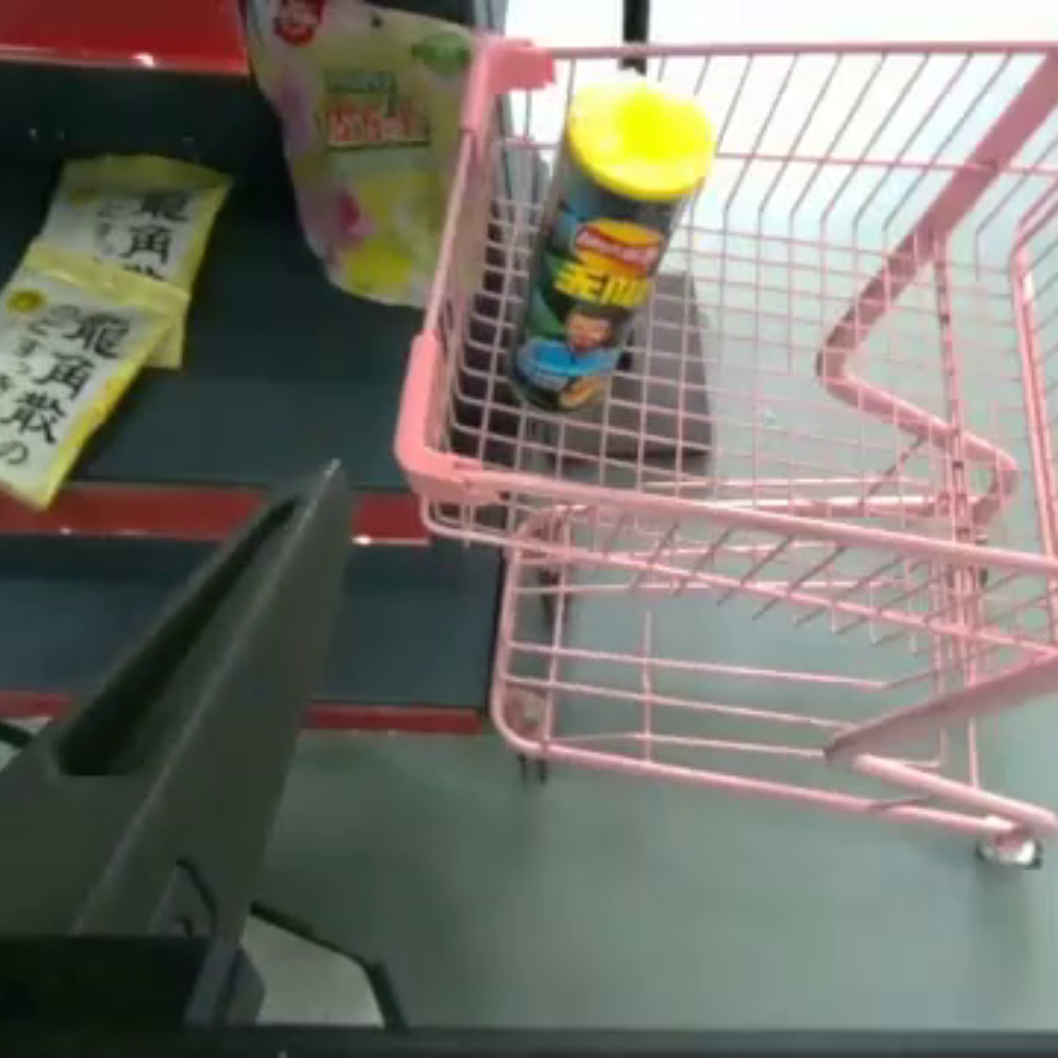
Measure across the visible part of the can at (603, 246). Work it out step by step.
Actual size ~ 6.2 cm
Edge pixels: (538, 229), (660, 261)
Size in pixels = sqrt((660 - 538)**2 + (261 - 229)**2) = 126 px
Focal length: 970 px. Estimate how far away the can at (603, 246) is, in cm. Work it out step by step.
Distance = focal length * actual size / size in pixels = 970 * 6.2 / 126 = 47.7 cm
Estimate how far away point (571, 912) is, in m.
1.070
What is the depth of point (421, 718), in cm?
104.4
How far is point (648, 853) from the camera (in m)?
1.094
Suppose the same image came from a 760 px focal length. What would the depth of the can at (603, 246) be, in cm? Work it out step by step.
Distance = focal length * actual size / size in pixels = 760 * 6.2 / 126 = 37.4 cm
